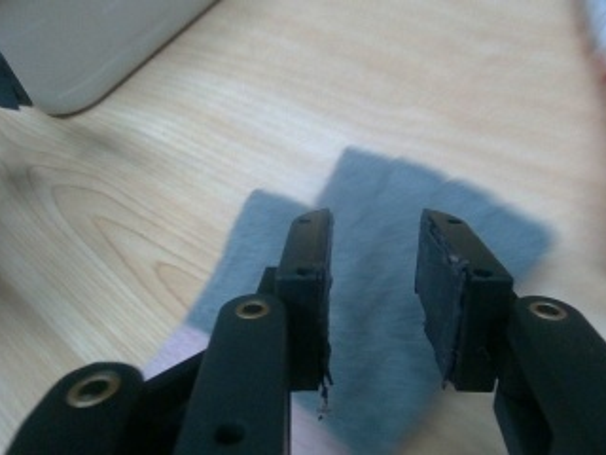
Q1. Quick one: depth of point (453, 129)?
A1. 19 cm.

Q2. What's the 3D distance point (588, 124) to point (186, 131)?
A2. 20 cm.

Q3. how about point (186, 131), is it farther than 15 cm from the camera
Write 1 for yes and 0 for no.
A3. 1

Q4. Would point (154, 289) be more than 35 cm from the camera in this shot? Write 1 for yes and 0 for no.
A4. 0

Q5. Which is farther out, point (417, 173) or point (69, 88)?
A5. Point (69, 88).

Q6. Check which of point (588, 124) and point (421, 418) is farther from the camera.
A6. Point (588, 124).

